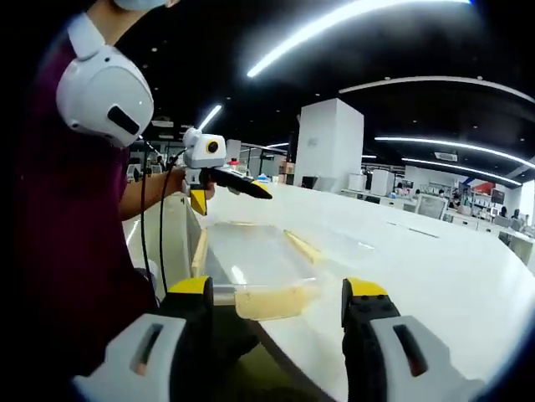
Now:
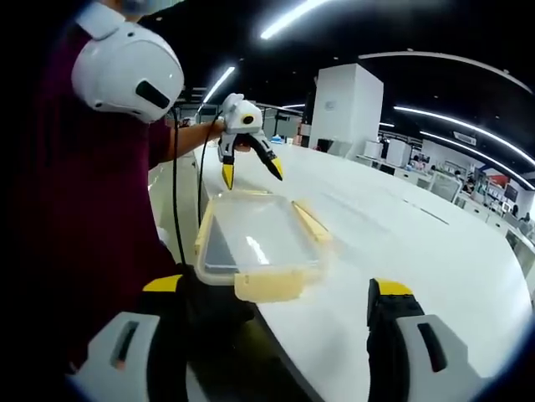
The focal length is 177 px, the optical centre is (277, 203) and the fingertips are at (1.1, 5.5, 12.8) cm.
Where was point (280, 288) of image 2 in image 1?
[281, 304]
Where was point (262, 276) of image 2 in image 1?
[262, 293]
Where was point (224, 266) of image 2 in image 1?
[223, 285]
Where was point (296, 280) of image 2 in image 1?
[296, 297]
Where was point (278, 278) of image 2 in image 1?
[278, 294]
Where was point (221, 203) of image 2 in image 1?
[214, 232]
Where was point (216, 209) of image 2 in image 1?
[210, 237]
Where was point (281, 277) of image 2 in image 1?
[281, 293]
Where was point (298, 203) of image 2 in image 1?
[289, 231]
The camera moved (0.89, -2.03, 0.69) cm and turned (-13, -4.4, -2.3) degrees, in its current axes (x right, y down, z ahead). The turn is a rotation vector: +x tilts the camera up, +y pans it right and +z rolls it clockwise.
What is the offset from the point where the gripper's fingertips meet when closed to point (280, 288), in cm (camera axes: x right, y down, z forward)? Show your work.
Match in image 1: (281, 304)
Lens distortion: too large to triangulate
Depth ≈ 13.9 cm
Right of the camera ≈ 0.2 cm
Down from the camera ≈ 7.2 cm
Offset = (right, down, depth) − fingertips = (0.2, 7.2, 13.9) − (1.1, 5.5, 12.8) = (-0.9, 1.7, 1.1) cm
Would closing now pinch that exact spot? maybe
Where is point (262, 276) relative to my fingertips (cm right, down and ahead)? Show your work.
Match in image 1: (262, 293)
Lens distortion: small
With the camera's turn undone = (262, 293) rotated by (13, 4.4, 2.3) degrees = (274, 246)
Parallax in y = 246 − 276 = -30 px
Pixels from centre = 246 − 203 = 43 px
Depth = (focal length × move down − pixels from centre × move ahead) ÷ parallax = (177 × (-2.03) − 43 × 0.69) ÷ (-30) = (-359.31 − 29.67) ÷ (-30) = -388.98 ÷ (-30) = 13.0 cm
Right of the camera ≈ -1.2 cm
Down from the camera ≈ 5.7 cm
Offset = (right, down, depth) − fingertips = (-1.2, 5.7, 13.0) − (1.1, 5.5, 12.8) = (-2.3, 0.2, 0.2) cm
Would closing now pinch that exact spot? maybe
